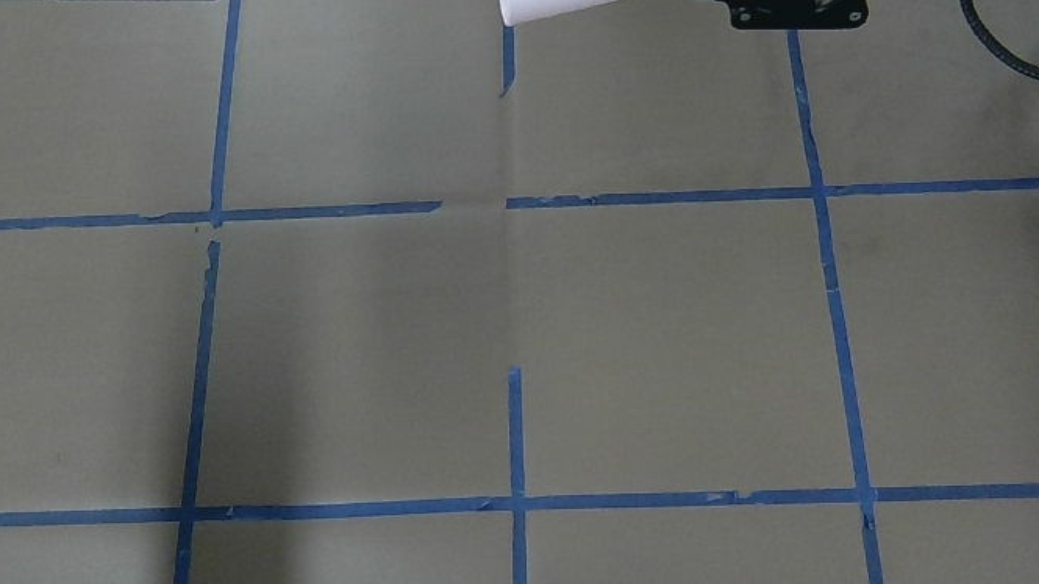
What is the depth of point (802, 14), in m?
0.473
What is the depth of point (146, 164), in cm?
91.7
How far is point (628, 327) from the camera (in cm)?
83.5
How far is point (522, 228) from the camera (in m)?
0.872
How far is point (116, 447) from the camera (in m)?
0.822
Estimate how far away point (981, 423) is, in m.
0.792
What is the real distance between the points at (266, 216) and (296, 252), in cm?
4.6
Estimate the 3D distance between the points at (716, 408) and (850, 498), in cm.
11.1
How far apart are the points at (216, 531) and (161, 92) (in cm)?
38.2
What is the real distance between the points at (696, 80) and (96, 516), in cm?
58.4
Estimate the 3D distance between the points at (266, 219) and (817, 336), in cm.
44.6
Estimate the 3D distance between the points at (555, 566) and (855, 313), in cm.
29.6
